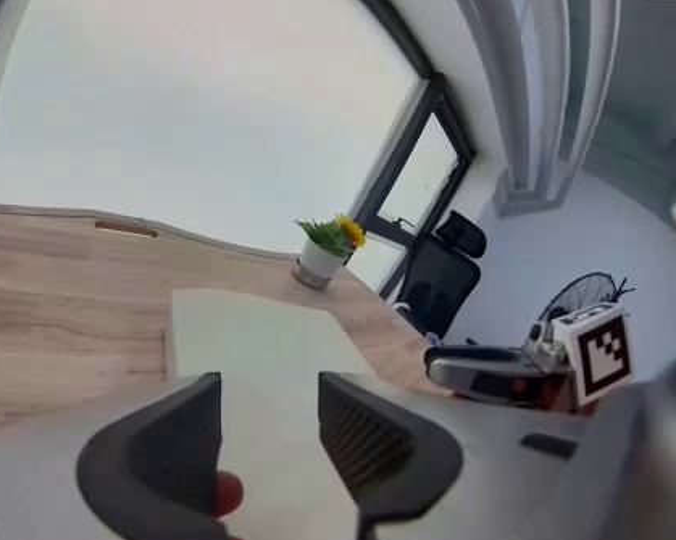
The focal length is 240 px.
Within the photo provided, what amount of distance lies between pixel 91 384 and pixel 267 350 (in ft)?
0.565

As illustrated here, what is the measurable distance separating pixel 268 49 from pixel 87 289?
0.872m

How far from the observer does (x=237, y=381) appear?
0.610 ft

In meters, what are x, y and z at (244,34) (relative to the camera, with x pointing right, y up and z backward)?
(-0.244, 0.738, -0.527)

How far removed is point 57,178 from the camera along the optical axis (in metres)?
0.380

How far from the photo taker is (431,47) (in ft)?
2.961

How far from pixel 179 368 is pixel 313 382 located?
13.3cm

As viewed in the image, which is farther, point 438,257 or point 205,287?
point 438,257

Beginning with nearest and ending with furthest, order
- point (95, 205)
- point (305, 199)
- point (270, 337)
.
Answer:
point (270, 337) → point (95, 205) → point (305, 199)

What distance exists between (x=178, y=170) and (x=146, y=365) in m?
0.708

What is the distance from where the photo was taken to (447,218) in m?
1.332

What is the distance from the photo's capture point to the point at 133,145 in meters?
0.503

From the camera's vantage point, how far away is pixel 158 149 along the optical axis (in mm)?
563

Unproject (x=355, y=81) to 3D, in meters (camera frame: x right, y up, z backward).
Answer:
(0.116, 0.802, -0.901)

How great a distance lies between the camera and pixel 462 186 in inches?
74.74

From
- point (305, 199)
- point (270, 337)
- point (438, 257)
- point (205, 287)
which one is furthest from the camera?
point (438, 257)

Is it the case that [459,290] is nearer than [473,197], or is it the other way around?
[459,290]

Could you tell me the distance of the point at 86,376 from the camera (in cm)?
13.4

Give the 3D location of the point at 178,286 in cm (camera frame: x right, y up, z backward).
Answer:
(-23.7, -2.8, -31.4)

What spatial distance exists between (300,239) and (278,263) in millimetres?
646

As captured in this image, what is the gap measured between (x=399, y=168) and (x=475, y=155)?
104.0 cm

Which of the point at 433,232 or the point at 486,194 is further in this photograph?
the point at 486,194

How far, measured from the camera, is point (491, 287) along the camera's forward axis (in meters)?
2.555
